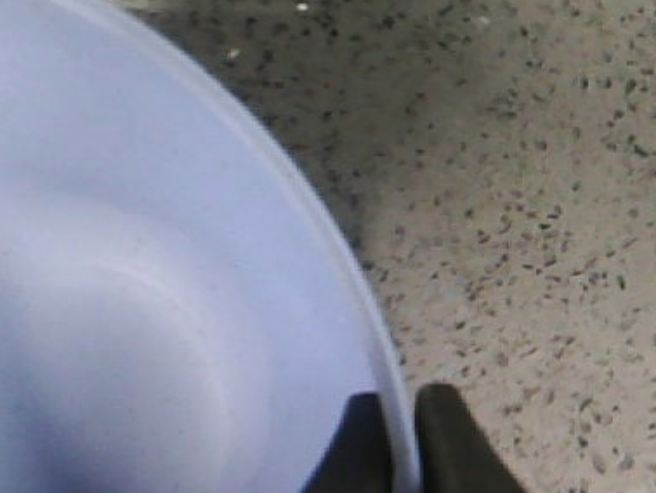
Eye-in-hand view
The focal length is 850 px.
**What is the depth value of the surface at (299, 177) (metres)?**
It's about 0.130 metres away.

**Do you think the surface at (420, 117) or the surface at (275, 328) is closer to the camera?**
The surface at (275, 328) is closer to the camera.

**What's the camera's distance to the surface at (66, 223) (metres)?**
Approximately 0.153 metres.

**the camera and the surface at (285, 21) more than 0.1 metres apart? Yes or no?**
Yes.

